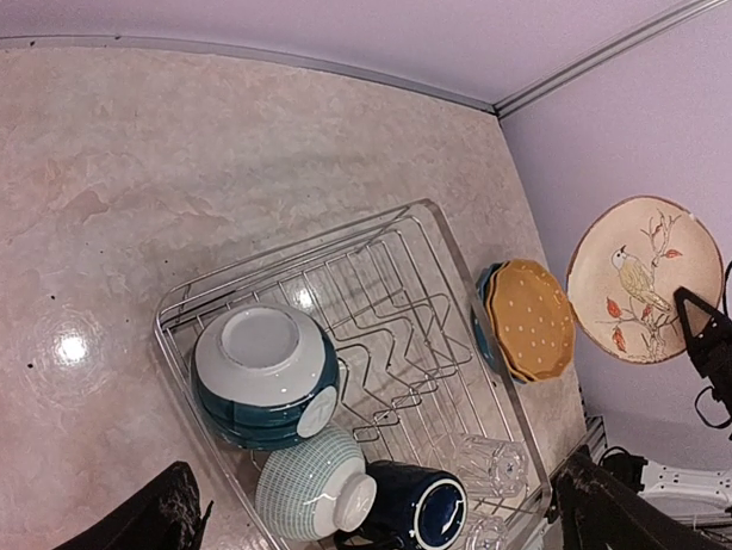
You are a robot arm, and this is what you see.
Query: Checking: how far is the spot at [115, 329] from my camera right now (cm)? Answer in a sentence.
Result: Looking through the camera, the spot at [115, 329] is about 31.1 cm away.
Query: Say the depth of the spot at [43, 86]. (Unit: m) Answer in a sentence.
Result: The spot at [43, 86] lies at roughly 0.304 m from the camera.
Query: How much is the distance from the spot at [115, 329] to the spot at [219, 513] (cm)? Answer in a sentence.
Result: The Euclidean distance from the spot at [115, 329] to the spot at [219, 513] measures 18.5 cm.
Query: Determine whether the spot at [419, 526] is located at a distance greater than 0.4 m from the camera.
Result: Nope.
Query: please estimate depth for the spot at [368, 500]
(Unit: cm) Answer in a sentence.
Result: From where the picture was taken, the spot at [368, 500] is about 30.3 cm away.
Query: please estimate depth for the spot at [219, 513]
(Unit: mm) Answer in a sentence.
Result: The camera is separated from the spot at [219, 513] by 320 mm.
